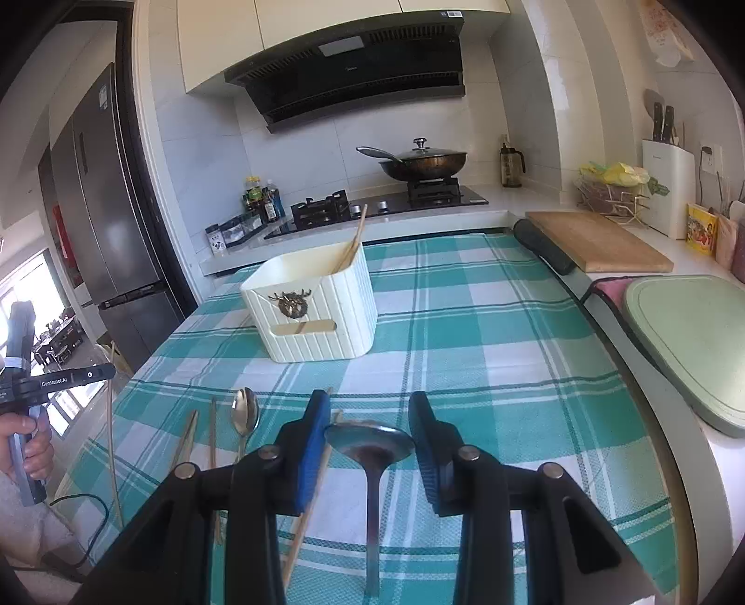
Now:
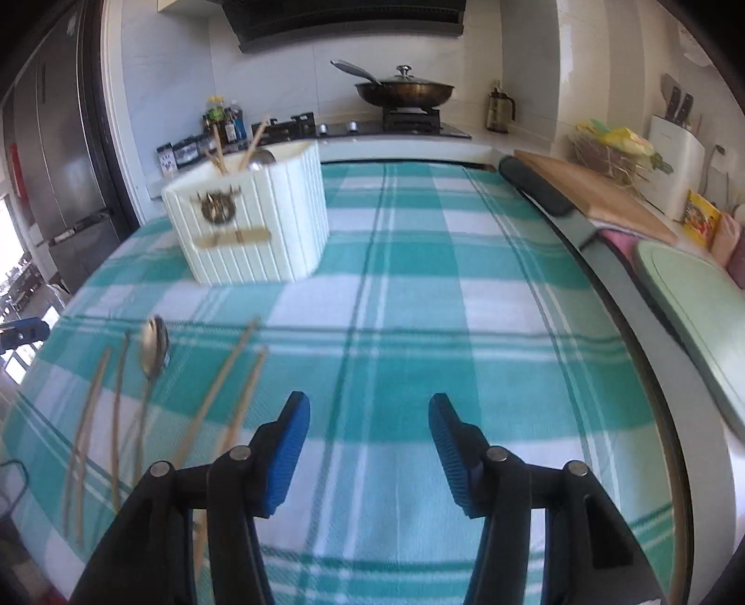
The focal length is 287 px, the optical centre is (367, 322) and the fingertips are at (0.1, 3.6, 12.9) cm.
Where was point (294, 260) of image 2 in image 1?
[354, 342]
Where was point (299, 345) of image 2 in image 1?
[365, 407]
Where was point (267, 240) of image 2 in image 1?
[333, 329]
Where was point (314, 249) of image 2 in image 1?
[369, 332]
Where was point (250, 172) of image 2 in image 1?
[317, 278]
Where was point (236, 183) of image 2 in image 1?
[307, 287]
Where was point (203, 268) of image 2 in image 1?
[279, 349]
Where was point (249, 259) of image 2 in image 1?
[319, 343]
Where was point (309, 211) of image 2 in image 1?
[363, 304]
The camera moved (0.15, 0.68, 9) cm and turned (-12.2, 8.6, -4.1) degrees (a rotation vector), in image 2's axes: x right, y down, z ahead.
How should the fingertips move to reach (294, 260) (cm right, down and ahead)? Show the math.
In image 1: (354, 342)
Lens distortion: too large to triangulate
Depth: about 27.6 cm
Right of the camera: about -7.3 cm
Down from the camera: about -6.2 cm
From the fingertips = (right, down, depth) - fingertips = (-7.3, -6.2, 27.6) - (0.1, 3.6, 12.9) = (-7.4, -9.8, 14.7) cm
Between the fingers? no
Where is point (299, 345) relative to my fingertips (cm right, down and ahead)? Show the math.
In image 1: (365, 407)
Lens distortion: small
With the camera's turn undone = (365, 407) rotated by (12.2, -8.6, 4.1) degrees = (319, 342)
Shift in x = 319 - 299 = 20 px
Pixels from centre = 319 - 367 = -48 px
Depth = (focal length * move right - pixels from centre * move ahead) / shift = (287 * 0.15 - (-48) * 9) / 20 = (43.05 - (-432)) / 20 = 475.05 / 20 = 23.8 cm
Right of the camera: about -5.8 cm
Down from the camera: about 2.0 cm
From the fingertips = (right, down, depth) - fingertips = (-5.8, 2.0, 23.8) - (0.1, 3.6, 12.9) = (-5.9, -1.6, 10.9) cm
Between the fingers? no
